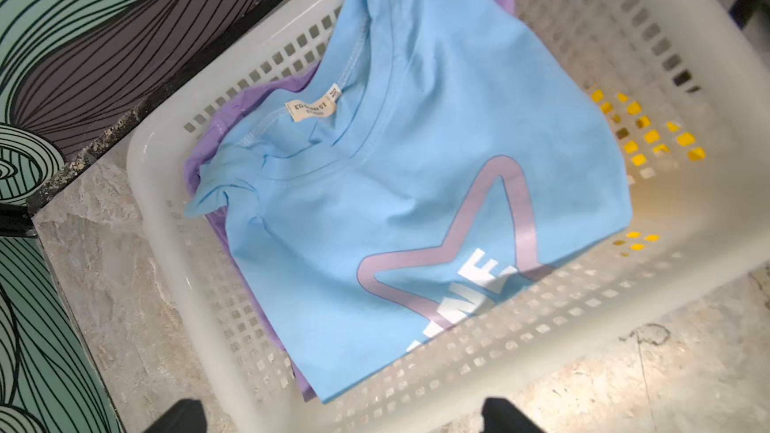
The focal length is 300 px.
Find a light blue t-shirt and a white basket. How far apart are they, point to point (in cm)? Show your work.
Light blue t-shirt: at (406, 206), depth ~ 22.3 cm
White basket: at (636, 31), depth ~ 18.6 cm
Gap across the image ~ 16.9 cm
Depth gap = 22.3 - 18.6 = 3.7 cm
Straight-line distance = sqrt(gap across the image**2 + depth gap**2) = sqrt(16.9**2 + 3.7**2) = 17.3 cm
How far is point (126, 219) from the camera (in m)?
0.347
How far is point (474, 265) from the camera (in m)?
0.210
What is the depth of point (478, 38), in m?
0.195
